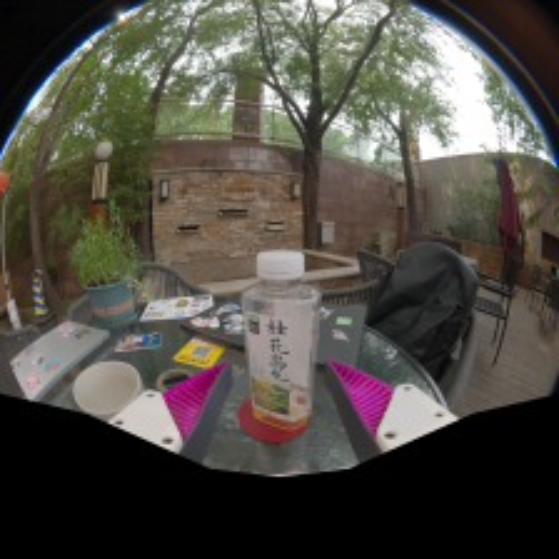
How far does the surface at (228,440) lie from the point of view of this shot? In cm, please.
Its depth is about 18.9 cm.

the depth at the dark chair at (425,300)? In cm, please.
I'd estimate 43.6 cm.

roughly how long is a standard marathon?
about 42 kilometres

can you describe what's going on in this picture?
a gripper with pink-lined fingers is facing a clear plastic bottle on a glass table, with laptops, a cup, a plant and trees around it.

So which is further, the surface at (245,183) or the surface at (268,403)?
Looks like the surface at (245,183).

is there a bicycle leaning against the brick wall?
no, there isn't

Would you say the surface at (328,318) lies more than 100 cm from where the camera is? True or false?
False

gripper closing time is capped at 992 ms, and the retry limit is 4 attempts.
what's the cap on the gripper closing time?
the gripper closing time is capped at 992 ms.

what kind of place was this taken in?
an outdoor patio

